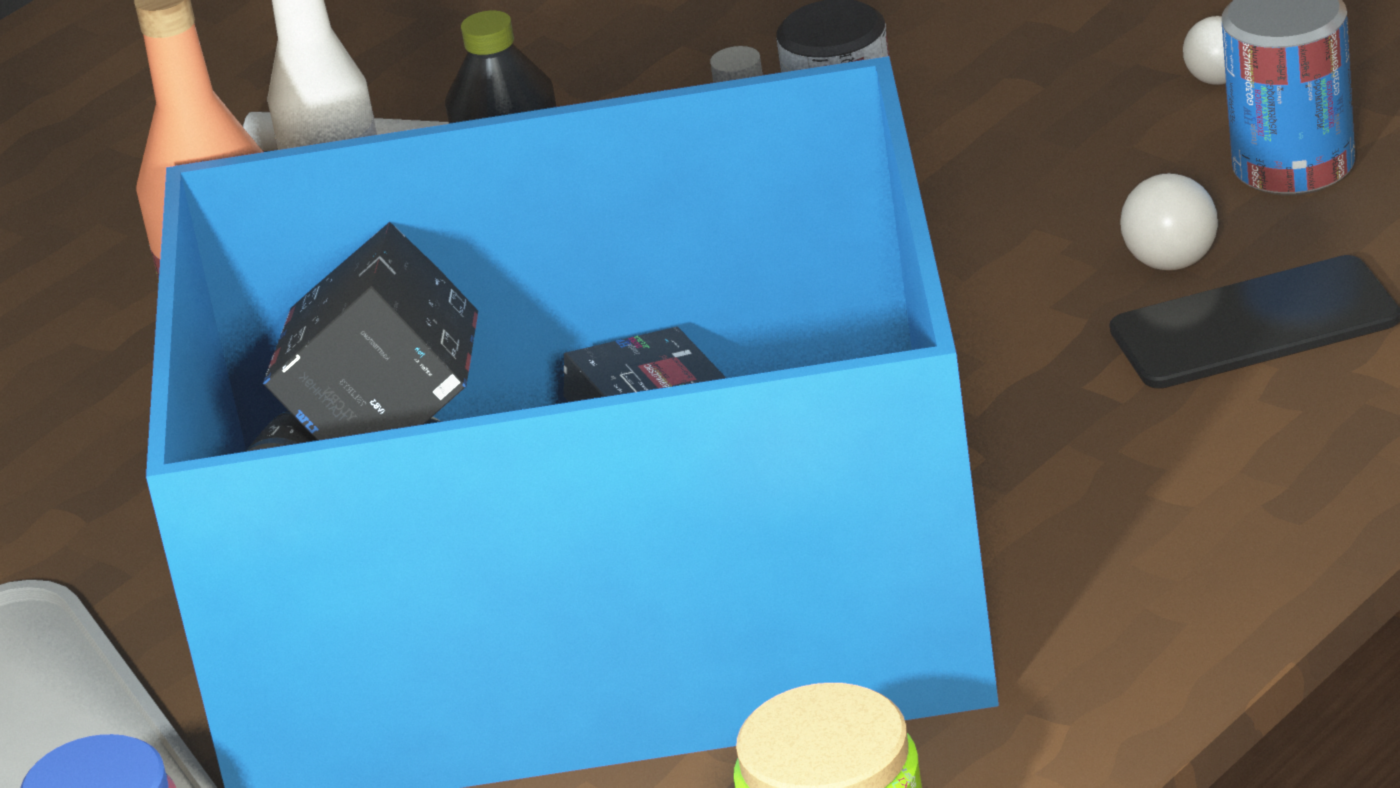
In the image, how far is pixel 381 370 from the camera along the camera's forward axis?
2.19m

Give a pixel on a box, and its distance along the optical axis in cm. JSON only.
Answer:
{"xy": [374, 343], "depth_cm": 218.8}

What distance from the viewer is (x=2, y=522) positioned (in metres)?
2.46

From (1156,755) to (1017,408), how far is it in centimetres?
32.6

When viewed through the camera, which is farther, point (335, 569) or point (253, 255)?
point (253, 255)

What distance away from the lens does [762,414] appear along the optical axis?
2088 mm

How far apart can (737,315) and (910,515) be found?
0.30 meters

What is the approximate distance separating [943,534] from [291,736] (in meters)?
0.35

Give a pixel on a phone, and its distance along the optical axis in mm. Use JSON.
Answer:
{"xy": [1254, 321], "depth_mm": 2445}

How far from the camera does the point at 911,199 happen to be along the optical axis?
86.63 inches

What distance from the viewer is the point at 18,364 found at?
260.3 centimetres

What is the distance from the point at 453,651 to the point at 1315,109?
687 mm

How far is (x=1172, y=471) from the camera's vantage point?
7.706 feet

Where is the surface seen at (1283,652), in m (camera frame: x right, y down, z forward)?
(0.302, 0.134, 2.204)

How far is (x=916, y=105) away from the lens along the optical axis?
8.909 feet

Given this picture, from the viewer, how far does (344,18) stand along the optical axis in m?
2.92

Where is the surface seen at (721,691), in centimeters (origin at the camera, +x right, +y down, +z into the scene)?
(1.1, 15.2, 218.0)

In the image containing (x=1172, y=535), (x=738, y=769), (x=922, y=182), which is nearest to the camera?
(x=738, y=769)
